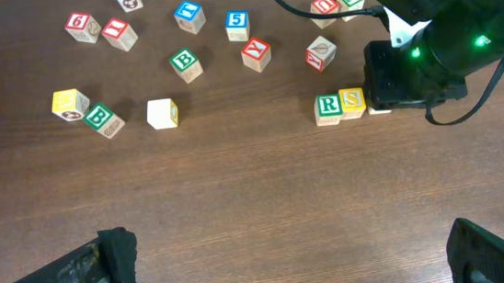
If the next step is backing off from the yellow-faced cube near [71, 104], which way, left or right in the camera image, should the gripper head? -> right
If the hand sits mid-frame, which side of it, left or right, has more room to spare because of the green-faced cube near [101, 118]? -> right
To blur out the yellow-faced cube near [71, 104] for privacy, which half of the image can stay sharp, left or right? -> right
